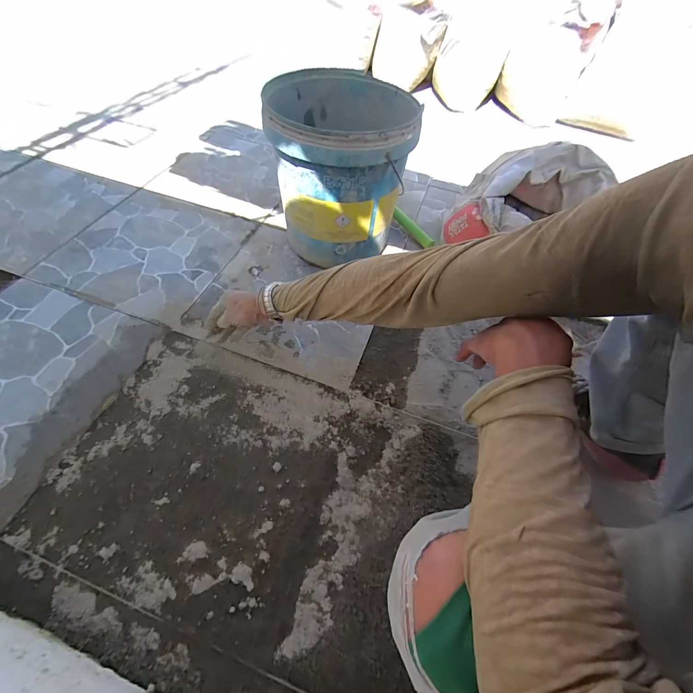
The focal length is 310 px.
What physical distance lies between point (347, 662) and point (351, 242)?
2.407 ft

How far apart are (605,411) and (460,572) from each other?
435 mm

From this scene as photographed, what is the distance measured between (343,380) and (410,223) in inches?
19.80

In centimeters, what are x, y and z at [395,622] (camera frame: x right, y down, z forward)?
(4.0, 22.8, 25.8)

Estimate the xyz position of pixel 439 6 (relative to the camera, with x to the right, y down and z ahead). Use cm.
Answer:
(35.7, -130.7, 120.1)

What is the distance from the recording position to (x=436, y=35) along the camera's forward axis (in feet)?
4.075

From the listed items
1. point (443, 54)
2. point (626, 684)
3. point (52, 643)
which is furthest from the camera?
point (443, 54)

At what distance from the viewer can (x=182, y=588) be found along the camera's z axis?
450 millimetres

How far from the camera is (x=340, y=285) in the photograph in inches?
16.80

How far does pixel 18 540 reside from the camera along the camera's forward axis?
0.466 meters

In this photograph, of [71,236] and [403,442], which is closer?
[403,442]

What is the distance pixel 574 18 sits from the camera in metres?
1.098

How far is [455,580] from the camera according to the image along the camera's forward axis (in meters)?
0.232

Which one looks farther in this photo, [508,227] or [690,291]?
[508,227]

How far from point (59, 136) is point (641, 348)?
165.0 centimetres

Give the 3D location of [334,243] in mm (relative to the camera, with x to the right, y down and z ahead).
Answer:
(-27, -239, 726)

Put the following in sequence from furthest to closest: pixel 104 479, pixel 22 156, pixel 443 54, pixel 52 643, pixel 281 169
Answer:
pixel 443 54 → pixel 22 156 → pixel 281 169 → pixel 104 479 → pixel 52 643

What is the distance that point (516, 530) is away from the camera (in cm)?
19.8

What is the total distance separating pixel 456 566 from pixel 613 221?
0.883ft

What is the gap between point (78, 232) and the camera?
0.818 m

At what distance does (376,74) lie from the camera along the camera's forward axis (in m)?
1.517

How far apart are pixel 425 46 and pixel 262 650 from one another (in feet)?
6.091

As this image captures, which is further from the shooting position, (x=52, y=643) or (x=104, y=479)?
(x=104, y=479)
